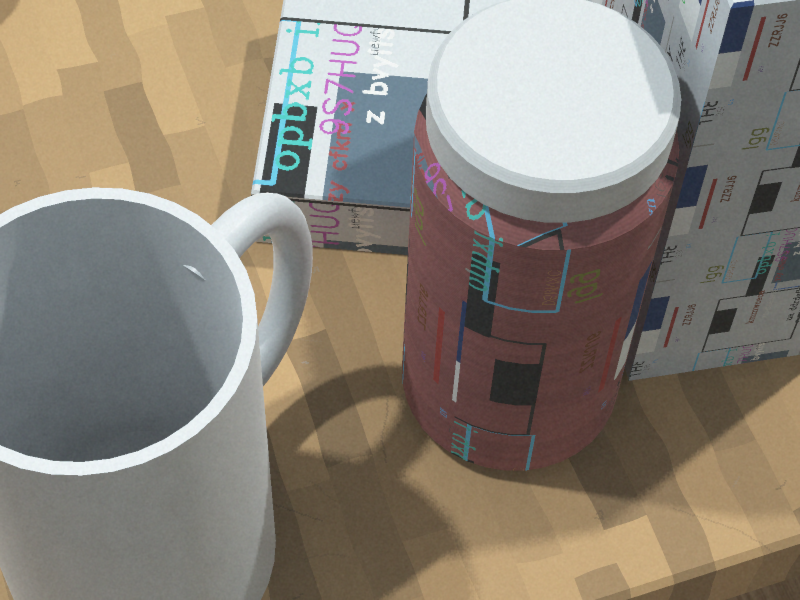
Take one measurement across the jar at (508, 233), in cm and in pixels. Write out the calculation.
Actual size ≈ 5.9 cm
Endpoints: (409, 228), (657, 241)
Apparent size = √((657 - 409)² + (241 - 228)²) = 248 px
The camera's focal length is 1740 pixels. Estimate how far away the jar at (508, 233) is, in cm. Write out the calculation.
Distance from the camera = focal length · actual size / apparent size = 1740 · 5.9 / 248 = 41.4 cm
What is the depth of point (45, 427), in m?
0.46
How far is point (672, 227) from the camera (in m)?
0.43
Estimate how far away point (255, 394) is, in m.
0.38
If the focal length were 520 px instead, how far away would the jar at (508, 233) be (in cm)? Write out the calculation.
Distance from the camera = focal length · actual size / apparent size = 520 · 5.9 / 248 = 12.4 cm
